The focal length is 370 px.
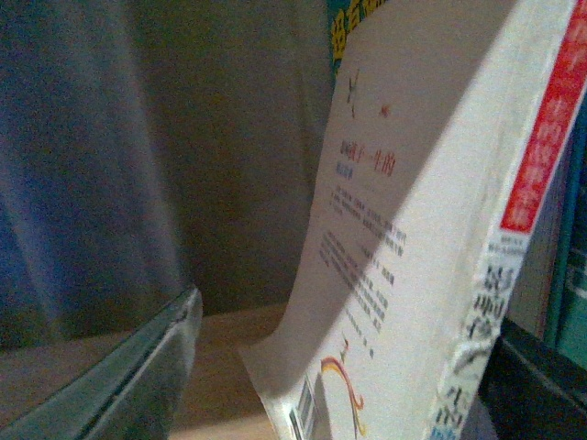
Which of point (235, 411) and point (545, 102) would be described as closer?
point (545, 102)

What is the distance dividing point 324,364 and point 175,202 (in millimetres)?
302

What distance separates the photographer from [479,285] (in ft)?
0.237

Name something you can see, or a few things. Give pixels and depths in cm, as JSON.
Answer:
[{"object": "green-edged book", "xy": [573, 293], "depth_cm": 13.1}, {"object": "paperback", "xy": [404, 228], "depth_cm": 10.4}]

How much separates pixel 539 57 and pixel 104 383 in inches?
3.82

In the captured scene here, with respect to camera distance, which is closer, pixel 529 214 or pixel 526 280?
pixel 529 214

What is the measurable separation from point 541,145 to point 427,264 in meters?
0.036

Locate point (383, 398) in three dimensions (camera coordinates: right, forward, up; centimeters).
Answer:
(2.6, 10.5, -5.0)

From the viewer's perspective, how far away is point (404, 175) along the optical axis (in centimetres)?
10.8

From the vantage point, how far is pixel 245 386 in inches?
9.50

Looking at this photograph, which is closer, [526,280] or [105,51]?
[526,280]

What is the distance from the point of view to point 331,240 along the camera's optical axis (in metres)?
0.165

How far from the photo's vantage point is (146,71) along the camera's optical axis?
36.4cm

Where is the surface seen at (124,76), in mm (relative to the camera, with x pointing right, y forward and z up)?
(-167, 360, 147)

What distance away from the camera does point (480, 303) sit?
7.3cm

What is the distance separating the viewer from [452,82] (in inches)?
3.45

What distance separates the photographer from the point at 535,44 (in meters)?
0.065

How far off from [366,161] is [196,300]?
8.0 centimetres
